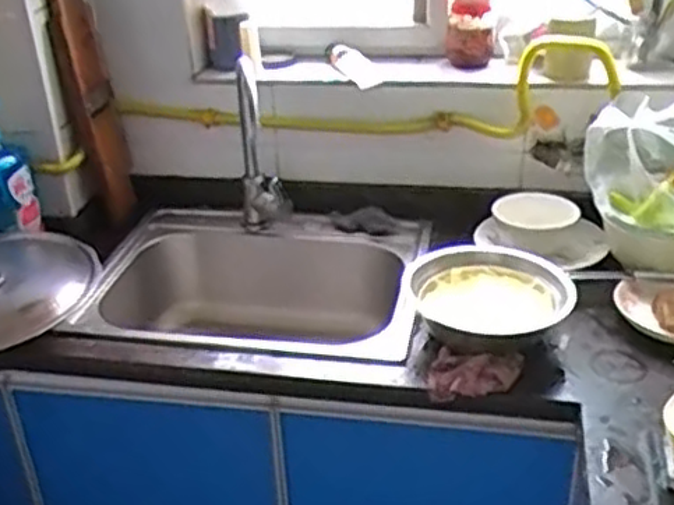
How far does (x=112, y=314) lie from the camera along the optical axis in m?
1.416

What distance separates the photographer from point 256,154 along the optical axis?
55.80 inches

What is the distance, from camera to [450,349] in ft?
3.780

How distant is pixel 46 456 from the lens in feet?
4.424

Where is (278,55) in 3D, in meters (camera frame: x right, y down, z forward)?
(-0.110, -0.370, 1.555)

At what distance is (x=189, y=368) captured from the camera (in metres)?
1.167

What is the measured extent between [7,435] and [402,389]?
2.144ft

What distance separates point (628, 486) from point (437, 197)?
67.1 cm

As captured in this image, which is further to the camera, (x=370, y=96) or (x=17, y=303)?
(x=370, y=96)

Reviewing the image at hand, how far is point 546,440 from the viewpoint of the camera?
46.68 inches

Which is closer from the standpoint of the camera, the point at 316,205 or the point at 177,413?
the point at 177,413

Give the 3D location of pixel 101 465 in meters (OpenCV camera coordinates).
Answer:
(-0.394, 0.356, 1.380)

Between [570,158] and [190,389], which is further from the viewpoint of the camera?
[570,158]

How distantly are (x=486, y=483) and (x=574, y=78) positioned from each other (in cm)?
68.5

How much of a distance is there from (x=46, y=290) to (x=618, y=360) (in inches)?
31.43

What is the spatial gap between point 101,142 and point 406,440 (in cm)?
70.5

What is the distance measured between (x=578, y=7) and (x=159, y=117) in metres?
0.740

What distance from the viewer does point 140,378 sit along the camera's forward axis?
3.947ft

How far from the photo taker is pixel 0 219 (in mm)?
1359

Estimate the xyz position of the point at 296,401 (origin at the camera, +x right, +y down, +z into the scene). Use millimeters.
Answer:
(-58, 212, 1183)

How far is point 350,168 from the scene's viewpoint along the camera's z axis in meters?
1.485
